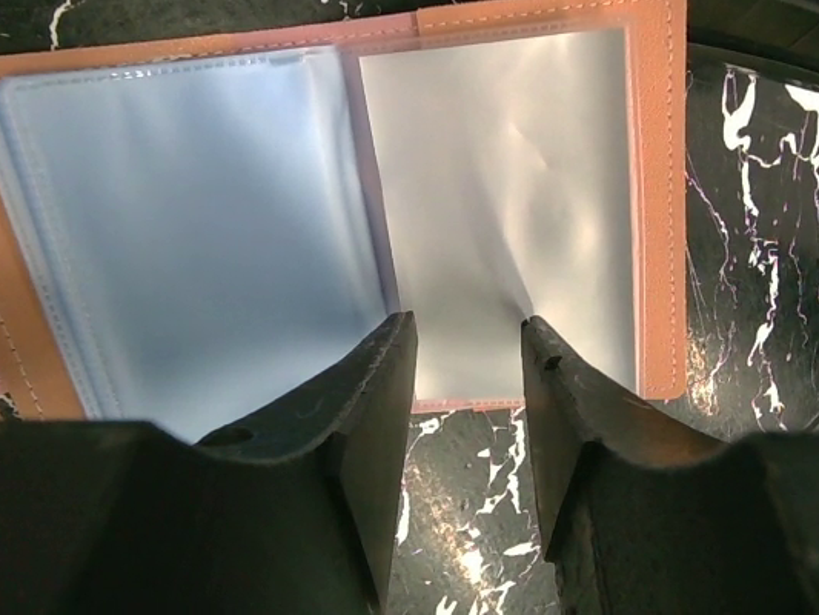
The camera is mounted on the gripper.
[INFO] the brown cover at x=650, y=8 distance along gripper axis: 0.040 meters
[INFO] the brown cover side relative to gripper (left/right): right
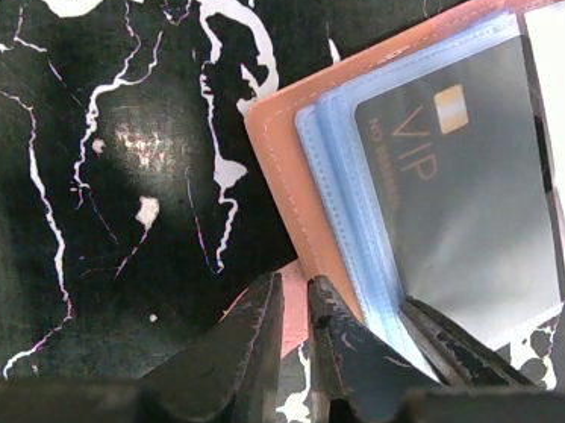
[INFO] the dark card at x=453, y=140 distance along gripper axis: 0.032 meters
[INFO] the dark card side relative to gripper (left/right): right
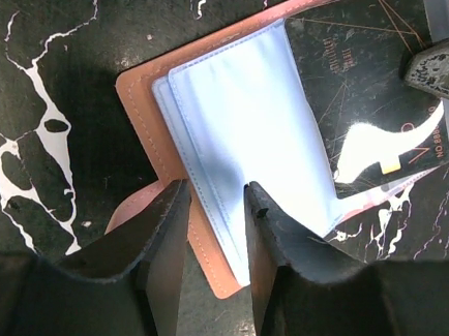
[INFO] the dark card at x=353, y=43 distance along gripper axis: 0.052 meters
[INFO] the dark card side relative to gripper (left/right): right
